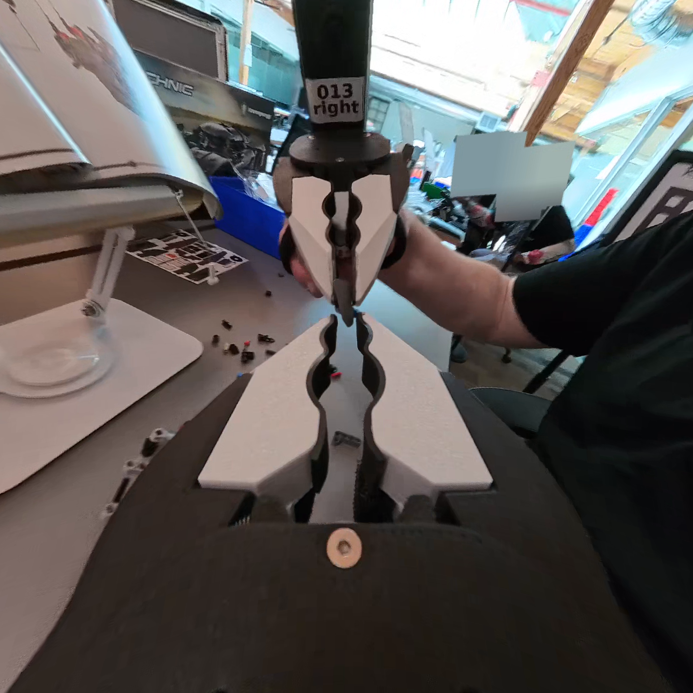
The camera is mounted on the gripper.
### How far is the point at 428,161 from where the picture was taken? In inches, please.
112.9 in

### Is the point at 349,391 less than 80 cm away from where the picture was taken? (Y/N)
Y

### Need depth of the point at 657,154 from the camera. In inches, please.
127.8 in

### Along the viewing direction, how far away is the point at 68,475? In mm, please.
221 mm

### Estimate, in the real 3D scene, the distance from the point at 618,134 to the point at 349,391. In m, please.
6.322 m

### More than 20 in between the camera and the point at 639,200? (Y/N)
Y

